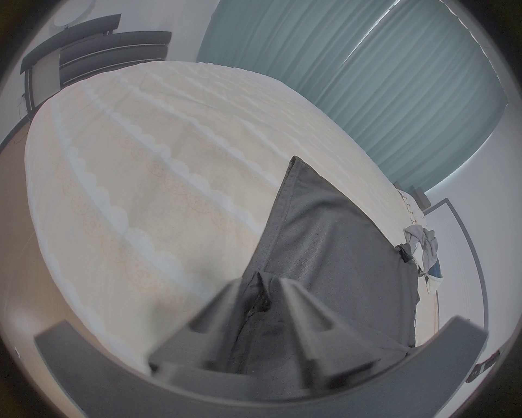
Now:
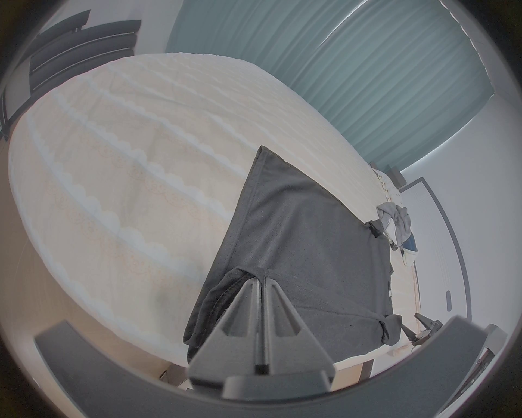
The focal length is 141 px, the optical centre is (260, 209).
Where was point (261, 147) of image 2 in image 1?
[294, 157]
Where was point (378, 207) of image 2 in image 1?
[406, 230]
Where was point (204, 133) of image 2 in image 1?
[235, 137]
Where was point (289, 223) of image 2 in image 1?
[325, 243]
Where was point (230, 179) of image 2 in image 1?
[262, 188]
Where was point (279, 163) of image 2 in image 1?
[312, 176]
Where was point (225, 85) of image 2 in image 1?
[255, 96]
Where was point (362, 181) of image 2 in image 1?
[389, 202]
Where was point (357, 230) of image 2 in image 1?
[388, 254]
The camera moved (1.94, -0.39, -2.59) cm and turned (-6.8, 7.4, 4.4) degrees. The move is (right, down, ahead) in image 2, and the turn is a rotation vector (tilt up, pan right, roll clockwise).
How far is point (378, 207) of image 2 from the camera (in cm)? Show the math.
Same point in image 1: (406, 230)
Lens distortion: too large to triangulate
Depth by eye ≈ 57.9 cm
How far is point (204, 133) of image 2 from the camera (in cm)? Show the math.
Same point in image 1: (235, 137)
Lens distortion: too large to triangulate
Depth by eye ≈ 20.6 cm
